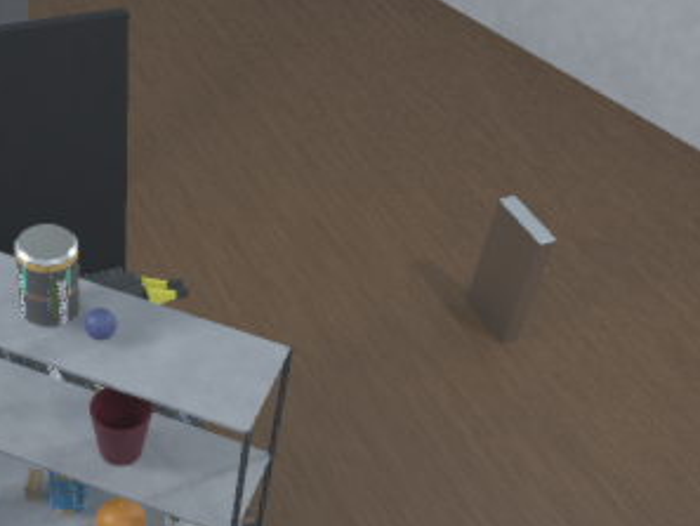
the spot at (24,501) camera distance (m):
1.6
real distance the cup at (119,416) to the spot at (142,376) (m):
0.2
farther from lens, the cup at (119,416) or the spot at (109,380):
cup at (119,416)
depth to the spot at (50,437) (m):
1.4
the spot at (20,270) distance from the spot at (159,321) (m):
0.2
measured distance the spot at (50,437) to the spot at (24,501) (m):
0.2
